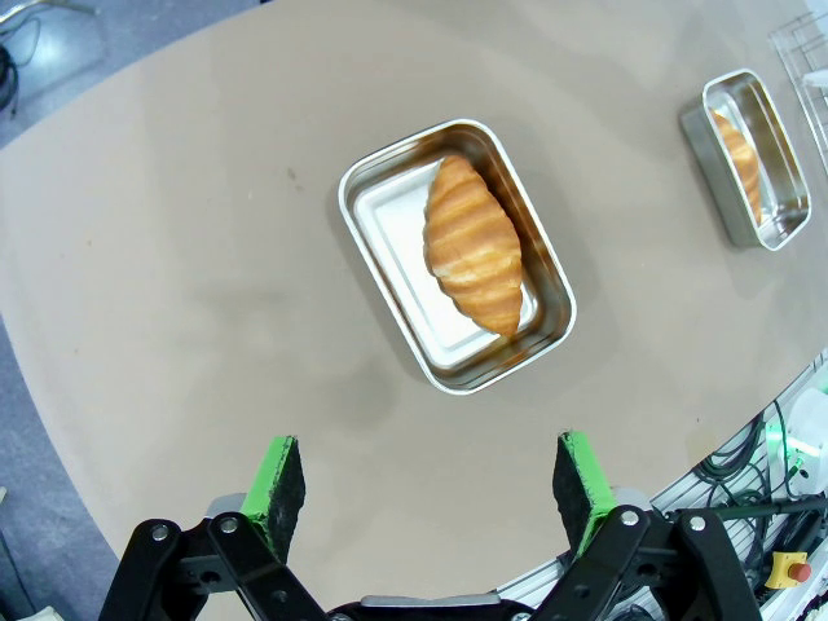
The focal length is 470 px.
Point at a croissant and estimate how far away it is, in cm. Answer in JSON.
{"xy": [472, 245], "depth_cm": 33.9}
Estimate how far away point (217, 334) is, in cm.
35.8
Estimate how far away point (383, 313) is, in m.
0.375
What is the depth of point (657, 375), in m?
0.416
